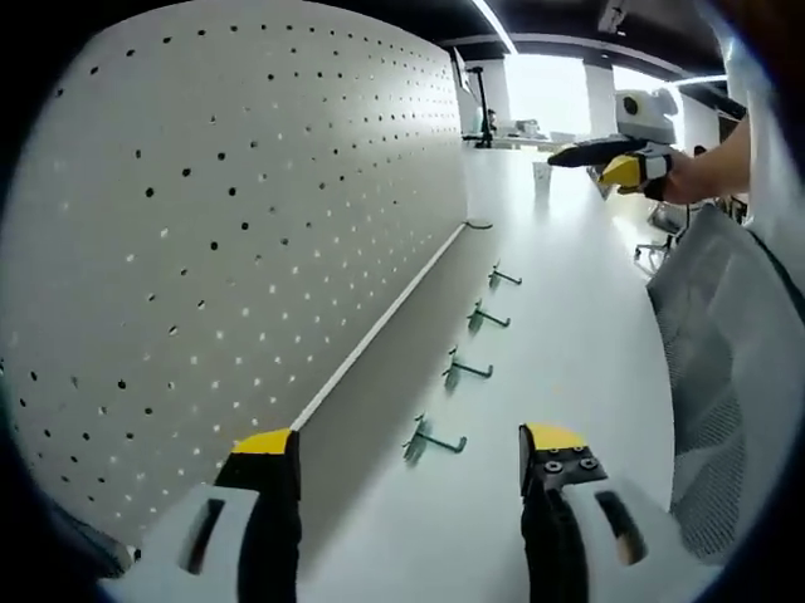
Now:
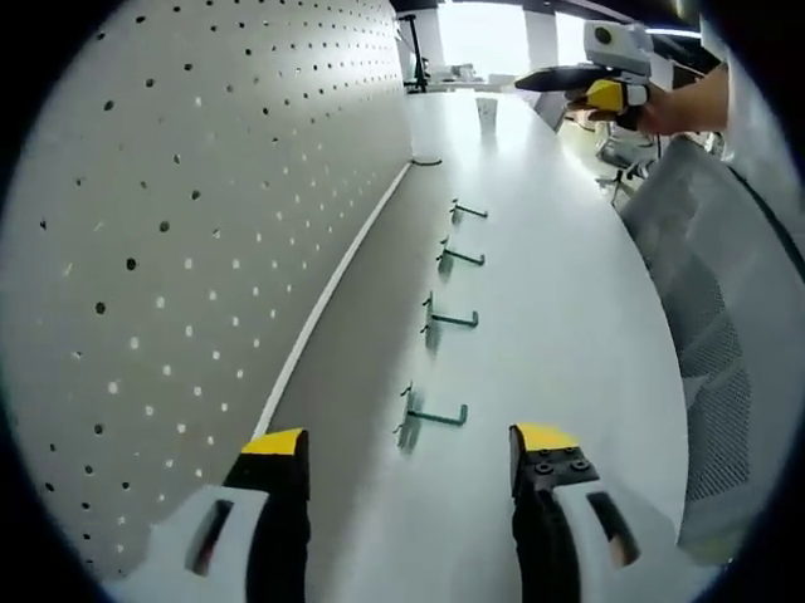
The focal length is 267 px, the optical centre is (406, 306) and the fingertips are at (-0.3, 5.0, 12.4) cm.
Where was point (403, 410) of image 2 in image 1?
[414, 431]
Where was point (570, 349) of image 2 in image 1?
[569, 407]
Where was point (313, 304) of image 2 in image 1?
[351, 350]
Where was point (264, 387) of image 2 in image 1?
[292, 410]
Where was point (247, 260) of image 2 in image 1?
[284, 289]
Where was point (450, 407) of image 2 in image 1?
[453, 437]
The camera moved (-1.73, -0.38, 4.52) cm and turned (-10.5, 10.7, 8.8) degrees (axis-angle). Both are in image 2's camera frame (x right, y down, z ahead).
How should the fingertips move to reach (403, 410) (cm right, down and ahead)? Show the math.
Same point in image 1: (414, 431)
Lens distortion: too large to triangulate
Estimated depth ≈ 17.4 cm
Right of the camera ≈ -0.2 cm
Down from the camera ≈ 7.2 cm
From the fingertips = (right, down, depth) - fingertips = (-0.2, 7.2, 17.4) - (-0.3, 5.0, 12.4) = (0.1, 2.2, 5.0) cm
Between the fingers? no
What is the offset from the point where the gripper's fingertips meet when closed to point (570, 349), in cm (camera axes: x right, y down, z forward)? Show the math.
Same point in image 1: (569, 407)
Lens distortion: too large to triangulate
Estimated depth ≈ 18.1 cm
Right of the camera ≈ 13.0 cm
Down from the camera ≈ 3.4 cm
From the fingertips = (right, down, depth) - fingertips = (13.0, 3.4, 18.1) - (-0.3, 5.0, 12.4) = (13.3, -1.6, 5.7) cm
Between the fingers? no
